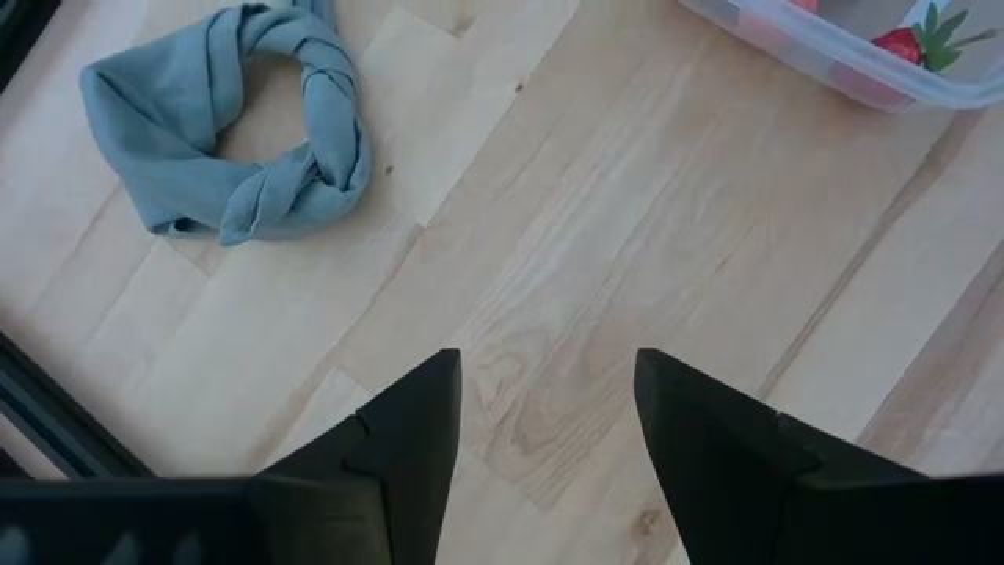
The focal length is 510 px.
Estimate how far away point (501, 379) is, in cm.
26.6
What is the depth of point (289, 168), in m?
0.255
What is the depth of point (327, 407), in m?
0.281
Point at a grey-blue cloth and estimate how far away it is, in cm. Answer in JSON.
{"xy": [165, 88], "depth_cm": 28.3}
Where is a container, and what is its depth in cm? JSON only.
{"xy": [818, 33], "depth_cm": 20.5}
